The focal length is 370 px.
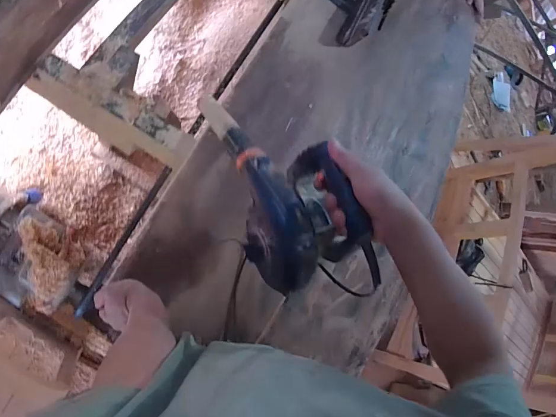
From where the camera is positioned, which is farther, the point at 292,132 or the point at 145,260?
the point at 292,132

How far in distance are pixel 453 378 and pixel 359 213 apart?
236 mm

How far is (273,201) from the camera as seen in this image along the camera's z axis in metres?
0.464

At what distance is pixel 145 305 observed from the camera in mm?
530

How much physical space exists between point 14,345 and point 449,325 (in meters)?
1.181

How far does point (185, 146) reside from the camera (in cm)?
68.2

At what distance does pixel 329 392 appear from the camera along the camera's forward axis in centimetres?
32.5

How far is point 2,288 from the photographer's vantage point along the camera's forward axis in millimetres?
759

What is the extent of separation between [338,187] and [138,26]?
0.590m

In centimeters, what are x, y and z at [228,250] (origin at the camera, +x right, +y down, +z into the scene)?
(-8.8, 7.7, 65.8)

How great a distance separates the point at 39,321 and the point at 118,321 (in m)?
0.760

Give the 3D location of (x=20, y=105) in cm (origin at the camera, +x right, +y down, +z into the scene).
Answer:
(-89.1, -37.8, 102.7)

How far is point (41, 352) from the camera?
901 millimetres

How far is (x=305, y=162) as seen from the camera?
508 millimetres

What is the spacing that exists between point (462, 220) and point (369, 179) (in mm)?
1442

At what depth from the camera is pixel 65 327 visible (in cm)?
100.7

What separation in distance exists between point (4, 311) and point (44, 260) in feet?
1.249

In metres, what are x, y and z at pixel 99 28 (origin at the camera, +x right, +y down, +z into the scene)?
(-0.670, -0.733, 1.205)

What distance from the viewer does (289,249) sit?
46.3cm
